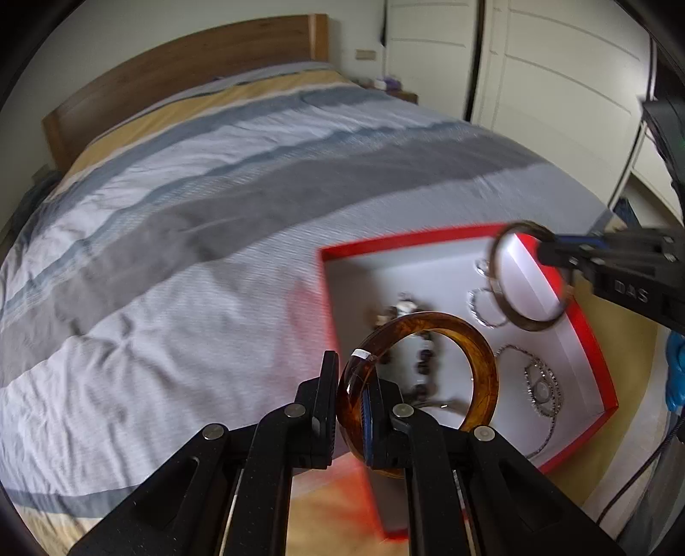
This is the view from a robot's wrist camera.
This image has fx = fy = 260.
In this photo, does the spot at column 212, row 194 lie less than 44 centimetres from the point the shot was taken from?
yep
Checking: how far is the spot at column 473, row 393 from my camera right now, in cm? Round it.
11
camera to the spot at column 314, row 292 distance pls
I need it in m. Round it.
0.22
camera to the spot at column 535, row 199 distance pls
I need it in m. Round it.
0.33
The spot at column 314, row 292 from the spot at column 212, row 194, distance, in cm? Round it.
24
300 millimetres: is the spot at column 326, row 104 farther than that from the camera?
yep
